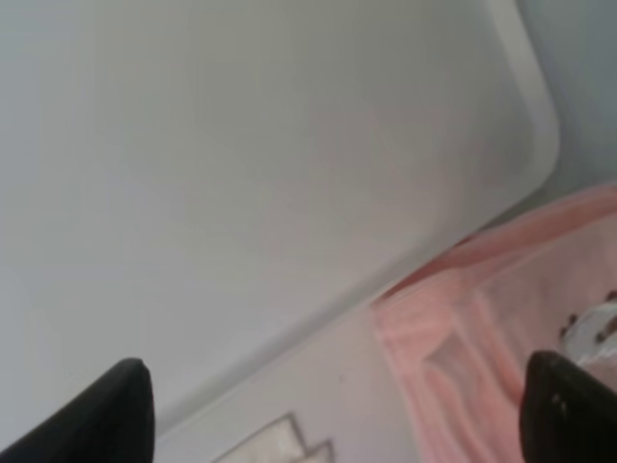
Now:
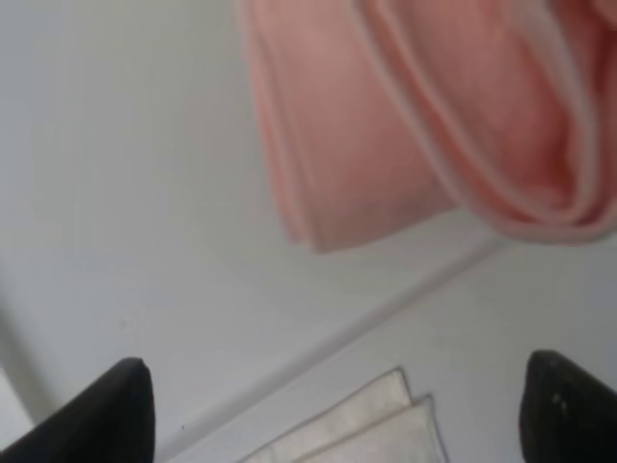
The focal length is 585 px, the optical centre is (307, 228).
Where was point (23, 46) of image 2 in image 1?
out of view
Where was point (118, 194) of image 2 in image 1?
out of view
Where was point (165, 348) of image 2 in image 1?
out of view
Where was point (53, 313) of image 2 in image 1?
out of view
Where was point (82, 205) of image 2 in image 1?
out of view
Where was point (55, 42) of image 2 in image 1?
out of view
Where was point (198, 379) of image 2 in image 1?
out of view
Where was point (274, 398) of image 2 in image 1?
out of view
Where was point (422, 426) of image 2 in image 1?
out of view
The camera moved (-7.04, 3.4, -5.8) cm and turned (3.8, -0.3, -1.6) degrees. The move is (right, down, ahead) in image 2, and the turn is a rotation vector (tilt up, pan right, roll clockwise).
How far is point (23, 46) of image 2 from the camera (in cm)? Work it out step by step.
Match in image 1: out of view, so can't triangulate
Estimated depth ≈ 24.8 cm
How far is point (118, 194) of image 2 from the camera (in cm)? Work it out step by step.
Match in image 1: out of view, so can't triangulate
Estimated depth ≈ 26.4 cm
